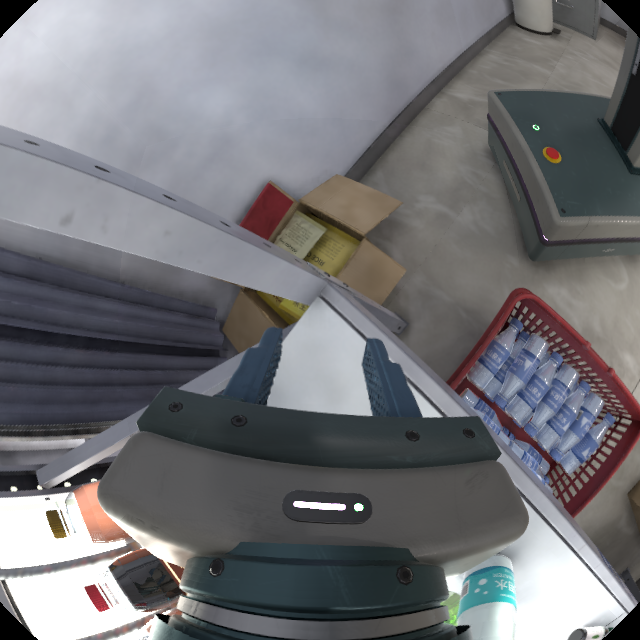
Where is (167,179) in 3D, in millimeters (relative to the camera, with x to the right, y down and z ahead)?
(-337, -310, 439)

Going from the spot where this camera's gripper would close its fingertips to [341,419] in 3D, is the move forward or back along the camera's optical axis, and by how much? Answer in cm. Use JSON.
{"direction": "back", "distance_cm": 9.1}

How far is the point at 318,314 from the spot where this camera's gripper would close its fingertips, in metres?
0.12

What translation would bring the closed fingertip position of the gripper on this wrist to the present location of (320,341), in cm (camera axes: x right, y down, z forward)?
(-0.2, 0.6, 11.1)

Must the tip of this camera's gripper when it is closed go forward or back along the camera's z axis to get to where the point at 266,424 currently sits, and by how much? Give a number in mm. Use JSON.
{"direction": "back", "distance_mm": 96}

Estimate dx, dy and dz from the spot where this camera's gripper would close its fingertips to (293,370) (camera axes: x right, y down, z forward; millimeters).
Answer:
(-32, 40, 124)

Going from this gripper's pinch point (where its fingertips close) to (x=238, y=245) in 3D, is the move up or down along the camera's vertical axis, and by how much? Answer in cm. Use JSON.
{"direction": "up", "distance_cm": 6.9}

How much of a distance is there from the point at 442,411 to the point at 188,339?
636mm

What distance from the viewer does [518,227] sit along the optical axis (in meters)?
0.56

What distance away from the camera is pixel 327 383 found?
0.868 feet

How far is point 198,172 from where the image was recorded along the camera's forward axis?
0.48m

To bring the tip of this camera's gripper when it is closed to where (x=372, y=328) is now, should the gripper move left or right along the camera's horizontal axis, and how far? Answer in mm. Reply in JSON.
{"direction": "right", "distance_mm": 49}

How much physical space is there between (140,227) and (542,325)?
0.65 meters

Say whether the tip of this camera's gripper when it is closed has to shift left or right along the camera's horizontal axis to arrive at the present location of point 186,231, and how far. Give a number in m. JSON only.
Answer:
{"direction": "left", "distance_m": 0.082}

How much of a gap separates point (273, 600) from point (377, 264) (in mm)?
627

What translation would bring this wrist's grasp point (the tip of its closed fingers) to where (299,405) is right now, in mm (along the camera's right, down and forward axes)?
(-25, 79, 115)

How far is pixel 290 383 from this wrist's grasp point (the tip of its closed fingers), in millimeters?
141

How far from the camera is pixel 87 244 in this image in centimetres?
38.8

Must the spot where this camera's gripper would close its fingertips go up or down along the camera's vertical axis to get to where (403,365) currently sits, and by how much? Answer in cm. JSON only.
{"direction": "down", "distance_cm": 2.5}

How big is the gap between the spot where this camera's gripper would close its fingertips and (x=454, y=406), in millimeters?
138
